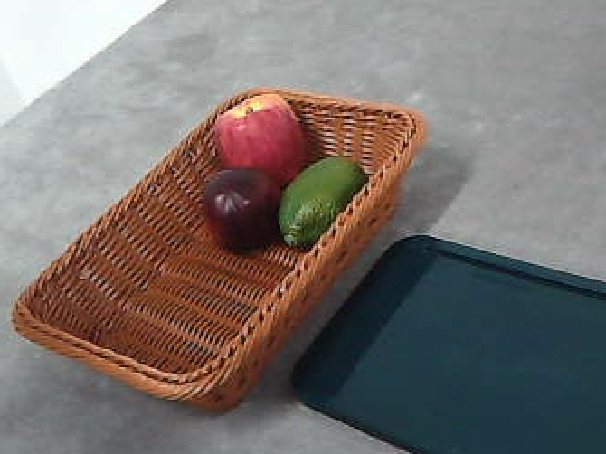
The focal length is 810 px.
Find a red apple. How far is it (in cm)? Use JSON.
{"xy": [257, 132], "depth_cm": 62.2}
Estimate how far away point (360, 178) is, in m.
0.60
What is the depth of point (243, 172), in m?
0.60
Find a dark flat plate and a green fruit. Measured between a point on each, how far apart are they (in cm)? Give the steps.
Dark flat plate: at (547, 377), depth ≈ 49.4 cm
Green fruit: at (322, 199), depth ≈ 57.8 cm
Difference in the image plane ≈ 18.2 cm
Depth difference = 57.8 - 49.4 = 8.4 cm
Distance = √(difference in the image plane² + depth difference²) = √(18.2² + 8.4²) = 20.0 cm
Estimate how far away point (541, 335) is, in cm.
51.6
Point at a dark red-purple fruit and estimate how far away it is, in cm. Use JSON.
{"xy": [239, 208], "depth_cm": 59.0}
